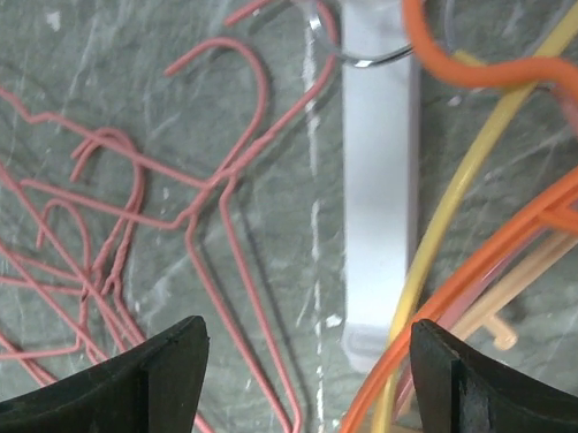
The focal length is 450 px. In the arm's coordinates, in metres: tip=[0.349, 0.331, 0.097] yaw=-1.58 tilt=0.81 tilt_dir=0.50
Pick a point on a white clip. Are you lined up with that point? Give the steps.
White clip: pixel (379, 95)
Where the gripper would land if it went straight down: (381, 286)
Error right in the image ≈ -0.004 m
Error up in the image ≈ 0.081 m
Image right, in the arm's axes = (cos(yaw), sin(yaw)) = (cos(-1.58), sin(-1.58)) = (-0.009, -1.000)
Image up, in the arm's axes = (-sin(yaw), cos(yaw)) = (1.000, -0.009)
Move = error right · image right + error up · image up = -0.004 · (-0.009, -1.000) + 0.081 · (1.000, -0.009) = (0.081, 0.003) m
New position = tip + move = (0.349, 0.331) + (0.081, 0.003) = (0.430, 0.334) m
Distance to move = √(0.081² + 0.003²) = 0.081 m
Lined up (within 0.02 m)? 0.081 ≥ 0.02, so no
